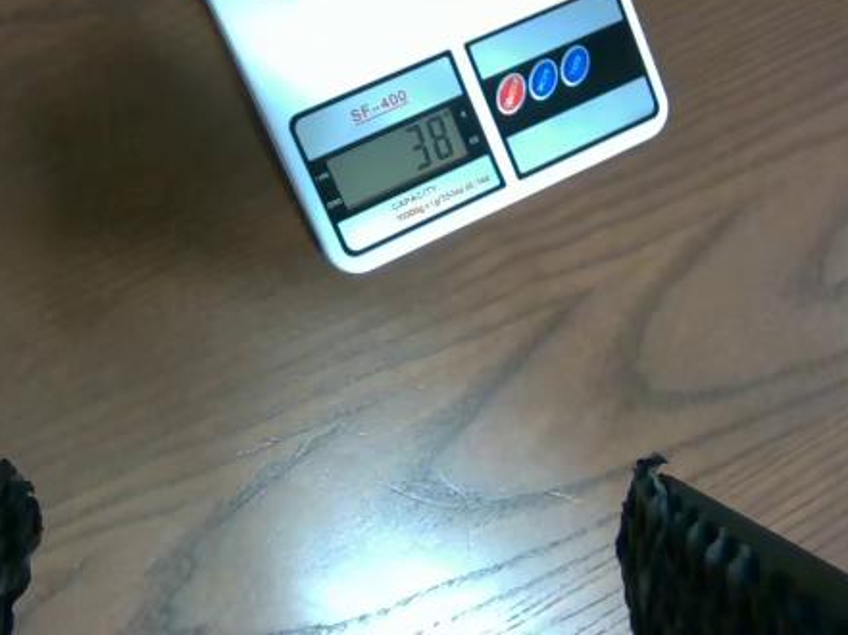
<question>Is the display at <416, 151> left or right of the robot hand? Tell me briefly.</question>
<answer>The display at <416, 151>? right.</answer>
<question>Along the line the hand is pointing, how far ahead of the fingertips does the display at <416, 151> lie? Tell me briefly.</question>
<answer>Still 6.3 in.</answer>
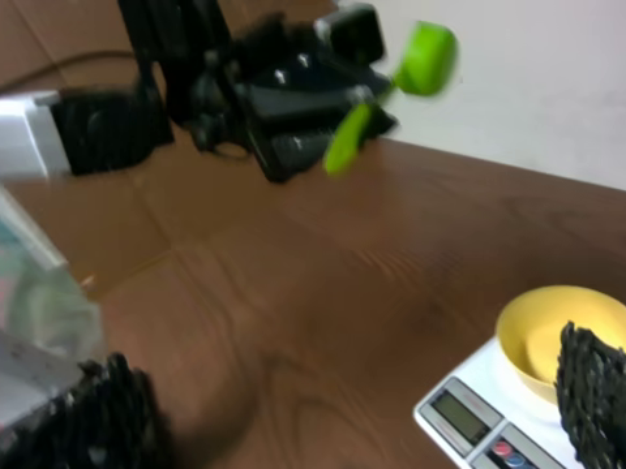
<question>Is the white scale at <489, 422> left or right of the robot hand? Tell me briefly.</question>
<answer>The white scale? right.</answer>
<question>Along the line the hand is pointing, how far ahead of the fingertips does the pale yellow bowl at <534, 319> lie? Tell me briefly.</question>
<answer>Still 11.3 in.</answer>
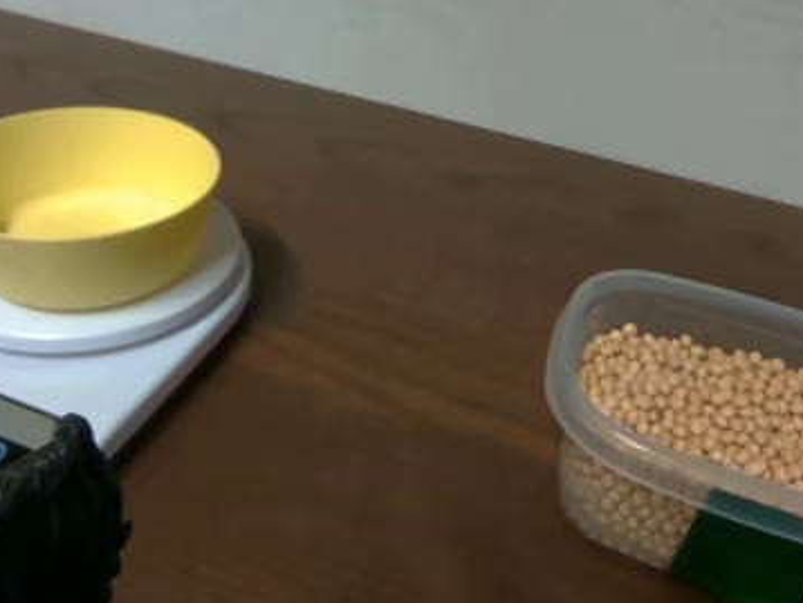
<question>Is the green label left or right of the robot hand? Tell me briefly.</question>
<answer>The green label? right.</answer>
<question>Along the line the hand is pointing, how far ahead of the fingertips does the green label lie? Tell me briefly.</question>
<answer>Still 3.9 in.</answer>
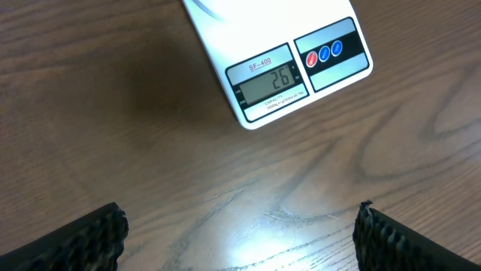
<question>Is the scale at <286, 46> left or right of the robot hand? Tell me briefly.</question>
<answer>The scale? right.</answer>
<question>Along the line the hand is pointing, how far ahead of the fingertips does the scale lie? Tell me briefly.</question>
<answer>Still 6.9 in.</answer>
